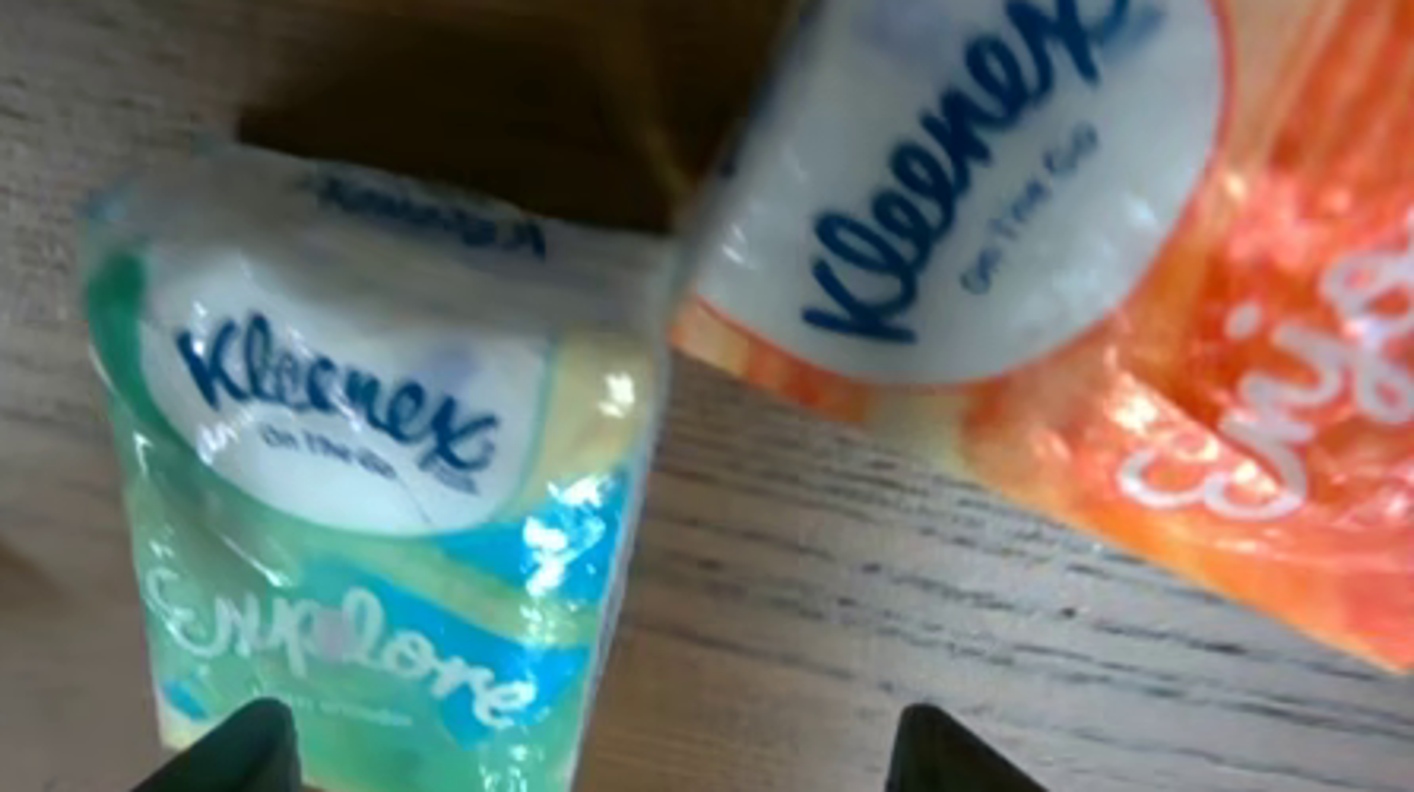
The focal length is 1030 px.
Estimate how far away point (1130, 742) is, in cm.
13.7
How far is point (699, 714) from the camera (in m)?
0.149
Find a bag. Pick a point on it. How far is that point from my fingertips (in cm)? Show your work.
Where the fingertips would meet: pixel (584, 757), depth ≈ 9.5 cm
Bag: pixel (382, 350), depth ≈ 8.7 cm
Ahead = object depth - fingertip depth = 8.7 - 9.5 = -0.8 cm
Right of the fingertips ≈ -1.7 cm
Down from the fingertips ≈ -3.7 cm
Straight-line distance = √(ahead² + right² + down²) = √((-0.8)² + (-1.7)² + (-3.7)²) = 4.1 cm
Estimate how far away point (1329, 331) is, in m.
0.070
